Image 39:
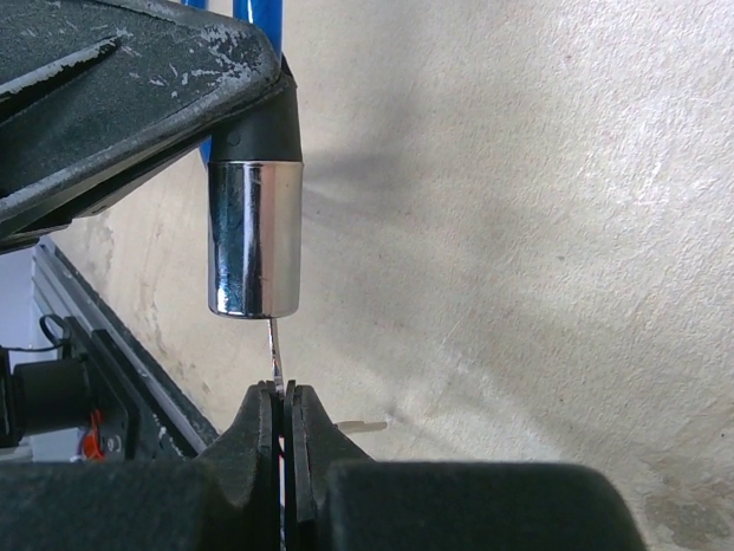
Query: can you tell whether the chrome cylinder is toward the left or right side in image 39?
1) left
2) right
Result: 1
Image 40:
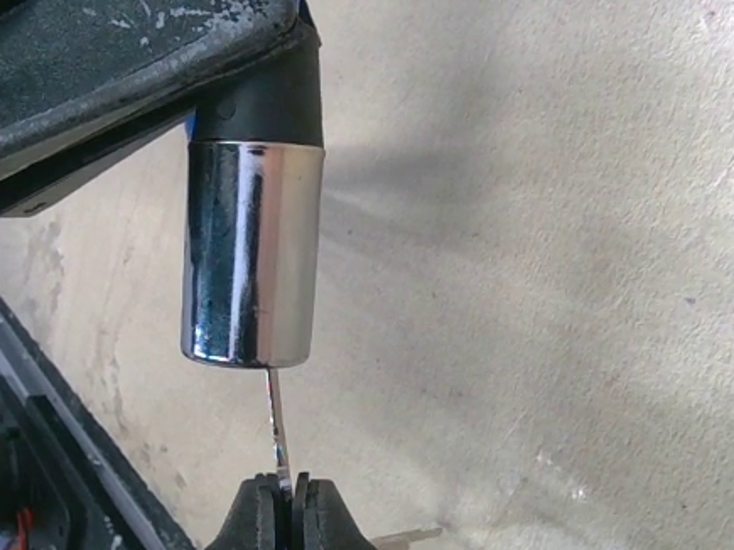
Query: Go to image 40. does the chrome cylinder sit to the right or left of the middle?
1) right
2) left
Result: 2
